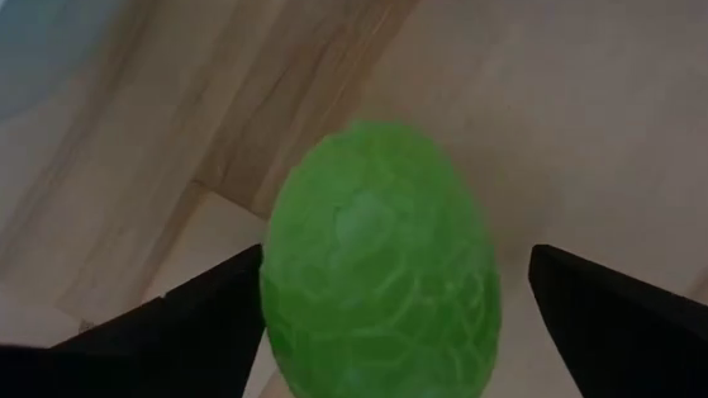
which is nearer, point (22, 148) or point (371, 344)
point (371, 344)
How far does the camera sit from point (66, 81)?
0.095m
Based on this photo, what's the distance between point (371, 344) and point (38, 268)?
0.093m
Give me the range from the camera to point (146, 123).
0.098m
